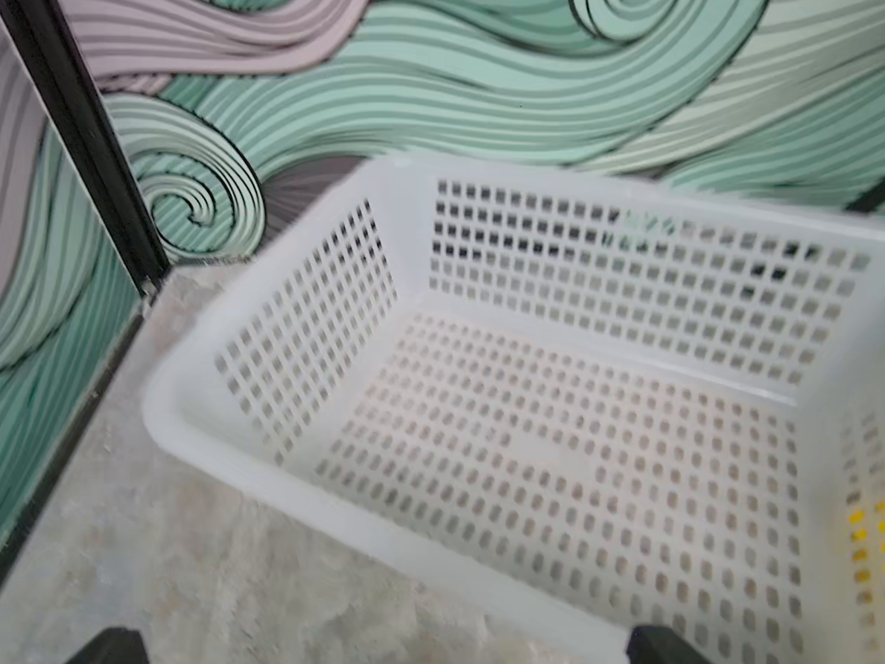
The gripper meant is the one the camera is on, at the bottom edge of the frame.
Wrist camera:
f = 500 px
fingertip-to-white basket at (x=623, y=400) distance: 272 millimetres
